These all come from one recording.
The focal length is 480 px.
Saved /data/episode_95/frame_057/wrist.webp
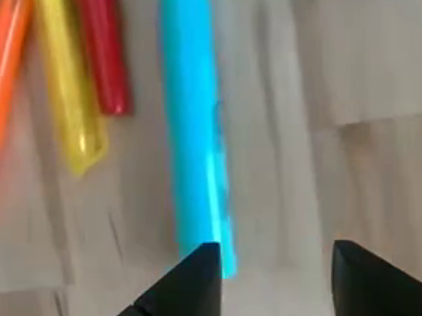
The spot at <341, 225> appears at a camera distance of 0.165 m.
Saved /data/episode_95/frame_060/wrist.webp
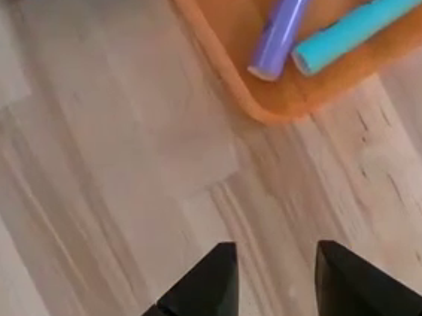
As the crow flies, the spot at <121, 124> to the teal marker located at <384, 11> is 0.157 m.
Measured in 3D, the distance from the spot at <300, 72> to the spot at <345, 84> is 0.027 m.
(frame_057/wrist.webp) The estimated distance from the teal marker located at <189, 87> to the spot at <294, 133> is 0.040 m.
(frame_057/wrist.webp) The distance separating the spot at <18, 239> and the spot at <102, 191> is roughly 0.037 m.
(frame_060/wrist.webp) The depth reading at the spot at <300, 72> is 0.275 m.
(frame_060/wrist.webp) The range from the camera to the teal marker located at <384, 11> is 0.264 m.
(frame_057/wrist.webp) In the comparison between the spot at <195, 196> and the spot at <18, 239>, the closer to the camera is the spot at <195, 196>.
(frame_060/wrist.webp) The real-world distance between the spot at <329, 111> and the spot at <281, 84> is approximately 0.032 m.
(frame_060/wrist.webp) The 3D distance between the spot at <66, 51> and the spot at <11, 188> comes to 0.081 m.
